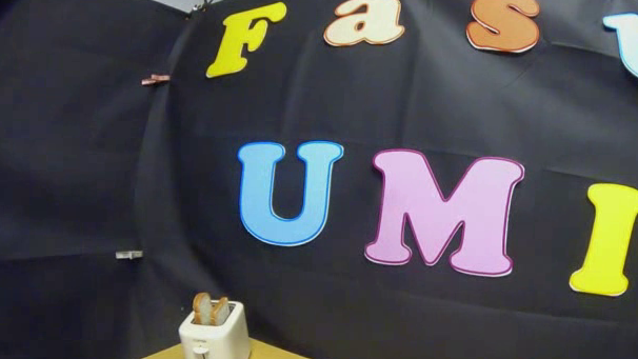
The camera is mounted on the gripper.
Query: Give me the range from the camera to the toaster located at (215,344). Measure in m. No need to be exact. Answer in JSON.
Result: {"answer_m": 0.62}
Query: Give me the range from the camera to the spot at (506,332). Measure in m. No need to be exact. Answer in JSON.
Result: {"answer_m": 0.62}
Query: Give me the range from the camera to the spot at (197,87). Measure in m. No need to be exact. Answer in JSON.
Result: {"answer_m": 1.14}
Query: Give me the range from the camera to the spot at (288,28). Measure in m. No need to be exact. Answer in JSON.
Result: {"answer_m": 1.00}
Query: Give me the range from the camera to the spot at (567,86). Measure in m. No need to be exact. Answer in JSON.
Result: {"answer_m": 0.63}
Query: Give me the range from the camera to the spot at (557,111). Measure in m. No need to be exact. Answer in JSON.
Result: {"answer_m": 0.64}
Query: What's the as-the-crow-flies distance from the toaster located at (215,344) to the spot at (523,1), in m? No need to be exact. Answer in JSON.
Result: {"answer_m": 1.20}
